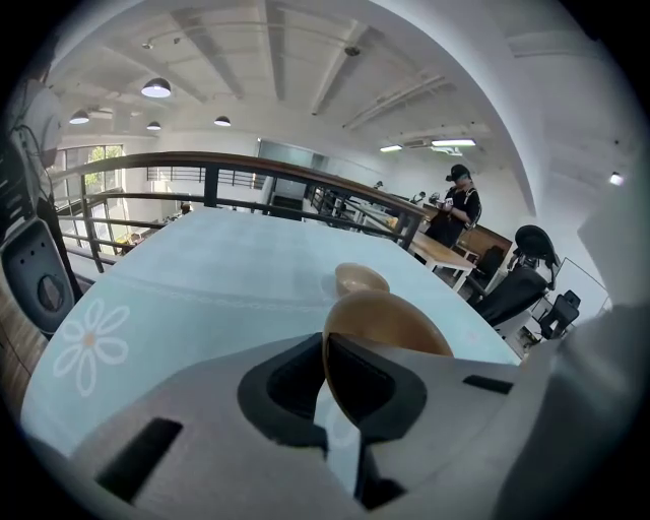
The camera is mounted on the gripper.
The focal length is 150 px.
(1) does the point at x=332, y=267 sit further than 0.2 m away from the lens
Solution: Yes
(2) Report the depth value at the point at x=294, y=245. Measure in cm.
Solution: Approximately 45.3 cm
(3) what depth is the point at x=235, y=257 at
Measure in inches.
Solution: Approximately 12.6 in
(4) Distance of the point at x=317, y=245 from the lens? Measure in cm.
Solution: Approximately 49.9 cm
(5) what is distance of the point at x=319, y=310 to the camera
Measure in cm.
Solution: Approximately 26.1 cm
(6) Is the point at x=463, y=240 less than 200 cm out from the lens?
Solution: No
